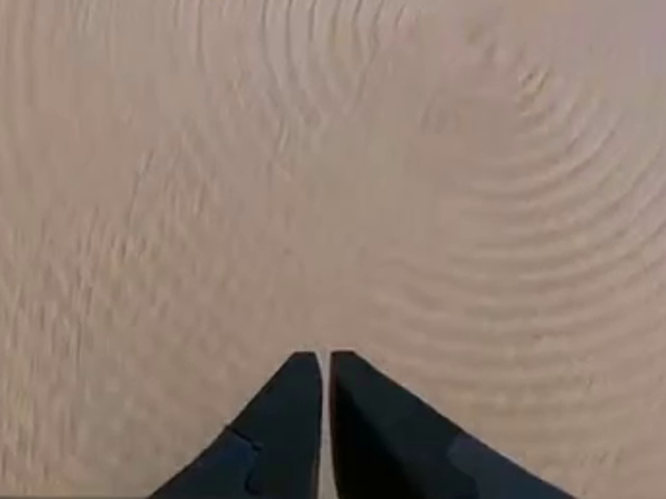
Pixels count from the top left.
Operator: Find the depth of the spot at pixel (148, 199).
A. 20 centimeters
B. 14 centimeters
C. 29 centimeters
D. 42 centimeters
Robot: B. 14 centimeters
Operator: For the log: distance between the spot at pixel (515, 47) and the spot at pixel (383, 400)?
A. 12 centimeters
B. 7 centimeters
Robot: A. 12 centimeters
Operator: Check whether the spot at pixel (484, 478) lies at a greater depth than the spot at pixel (653, 383).
A. Yes
B. No
Robot: B. No
Operator: Would you say the spot at pixel (571, 220) or the spot at pixel (383, 400) is farther from the camera?
A. the spot at pixel (383, 400)
B. the spot at pixel (571, 220)
Robot: B. the spot at pixel (571, 220)
Operator: Which object has the greater depth, the spot at pixel (20, 121) or the spot at pixel (515, 47)?
A. the spot at pixel (20, 121)
B. the spot at pixel (515, 47)
Robot: B. the spot at pixel (515, 47)
